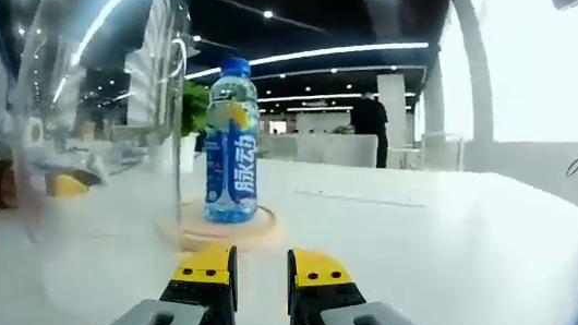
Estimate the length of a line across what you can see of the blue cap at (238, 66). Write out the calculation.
Physical span ≈ 3.8 cm
Opposite edges: (220, 65), (250, 68)
Apparent span = sqrt((250 - 220)^2 + (68 - 65)^2) = 30 px
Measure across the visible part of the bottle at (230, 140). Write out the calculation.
Physical span ≈ 6.0 cm
Opposite edges: (206, 140), (255, 141)
Apparent span = sqrt((255 - 206)^2 + (141 - 140)^2) = 49 px
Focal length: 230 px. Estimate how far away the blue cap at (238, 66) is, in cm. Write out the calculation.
Depth = focal length * physical span / apparent span = 230 * 3.8 / 30 = 29.1 cm
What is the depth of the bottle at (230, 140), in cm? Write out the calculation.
Depth = focal length * physical span / apparent span = 230 * 6.0 / 49 = 28.2 cm
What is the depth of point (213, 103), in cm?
28.3
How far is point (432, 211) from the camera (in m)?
0.325
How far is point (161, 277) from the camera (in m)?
0.158
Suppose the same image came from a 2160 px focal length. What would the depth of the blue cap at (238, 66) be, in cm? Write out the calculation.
Depth = focal length * physical span / apparent span = 2160 * 3.8 / 30 = 273.6 cm
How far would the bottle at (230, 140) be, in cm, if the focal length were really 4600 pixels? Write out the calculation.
Depth = focal length * physical span / apparent span = 4600 * 6.0 / 49 = 563.3 cm
